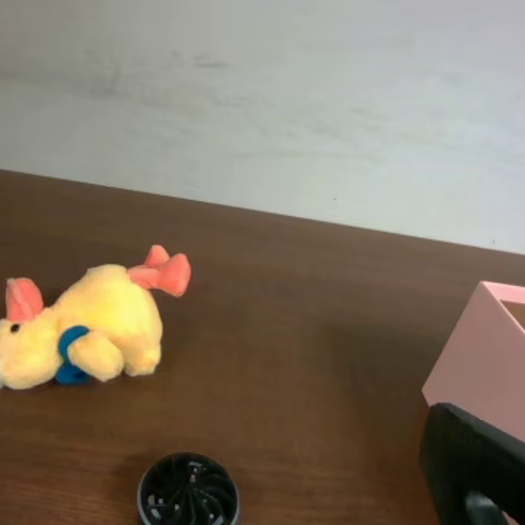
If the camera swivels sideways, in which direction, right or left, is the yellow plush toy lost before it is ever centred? right
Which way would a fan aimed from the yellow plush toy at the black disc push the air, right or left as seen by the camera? right
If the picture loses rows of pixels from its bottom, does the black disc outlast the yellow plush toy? no
